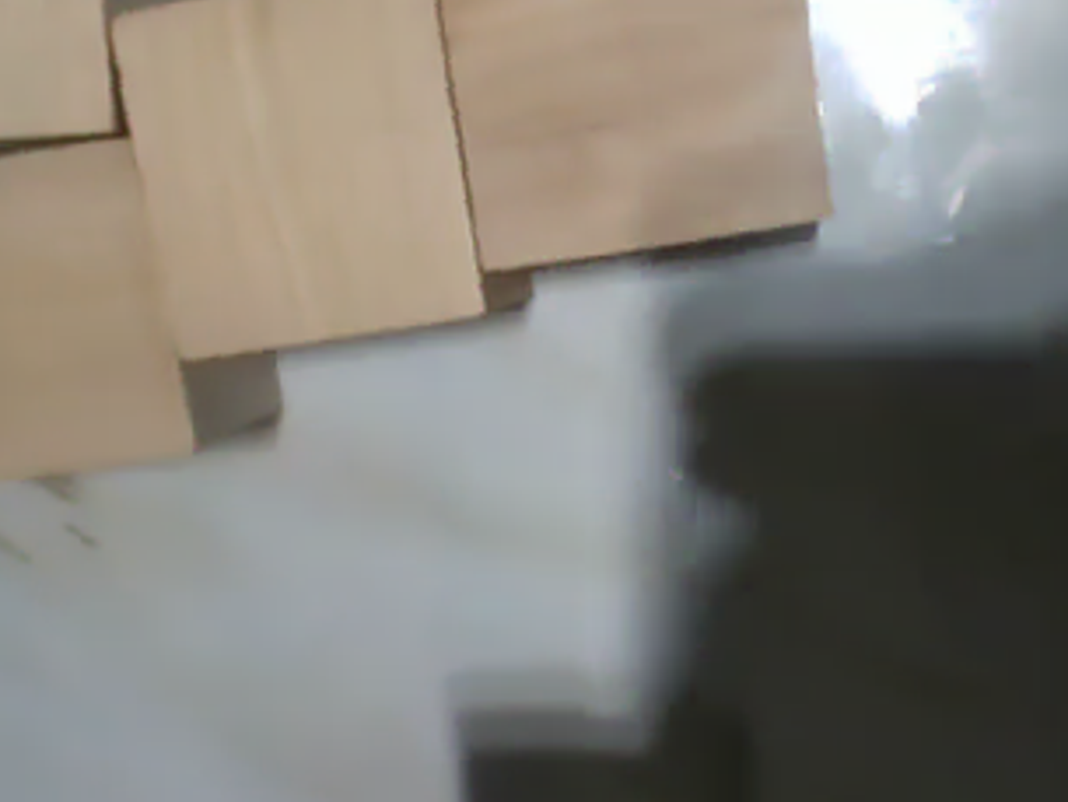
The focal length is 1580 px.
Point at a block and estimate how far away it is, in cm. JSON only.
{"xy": [632, 47], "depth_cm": 21.8}
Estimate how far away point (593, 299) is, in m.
0.274
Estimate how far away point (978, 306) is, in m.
0.264
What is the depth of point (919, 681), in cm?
27.9
